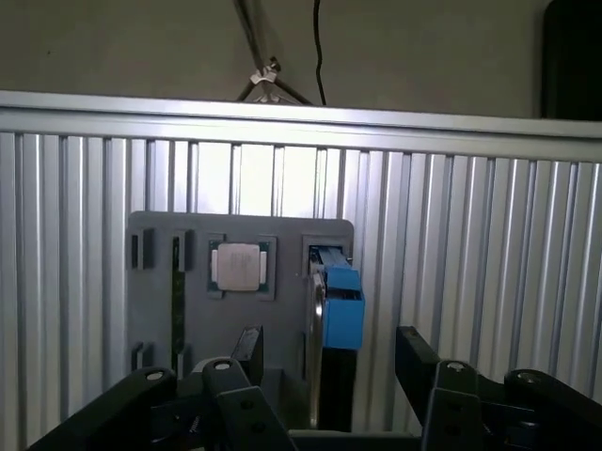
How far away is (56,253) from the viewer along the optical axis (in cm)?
34.3

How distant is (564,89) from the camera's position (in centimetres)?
104.3

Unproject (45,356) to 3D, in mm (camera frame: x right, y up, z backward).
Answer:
(-245, -121, -352)

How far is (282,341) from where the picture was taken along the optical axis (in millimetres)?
347

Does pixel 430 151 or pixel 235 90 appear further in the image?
pixel 235 90

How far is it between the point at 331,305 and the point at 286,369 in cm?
18.8

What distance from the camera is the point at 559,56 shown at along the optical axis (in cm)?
104.0

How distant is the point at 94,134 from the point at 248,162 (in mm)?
143

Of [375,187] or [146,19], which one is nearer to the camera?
[375,187]

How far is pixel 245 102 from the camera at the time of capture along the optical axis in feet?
1.07

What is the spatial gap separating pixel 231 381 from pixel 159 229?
0.27m

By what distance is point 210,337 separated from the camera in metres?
0.34

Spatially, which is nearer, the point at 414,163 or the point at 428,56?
the point at 414,163

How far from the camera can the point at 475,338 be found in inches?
14.04

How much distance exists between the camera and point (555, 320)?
0.36 meters

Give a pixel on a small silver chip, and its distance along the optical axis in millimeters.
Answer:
(241, 268), 325 millimeters

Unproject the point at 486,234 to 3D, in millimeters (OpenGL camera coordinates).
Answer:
(176, -4, -352)

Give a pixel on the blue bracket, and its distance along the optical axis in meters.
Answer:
[341, 306], 0.191 meters

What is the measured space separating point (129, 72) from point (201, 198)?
38.29 inches
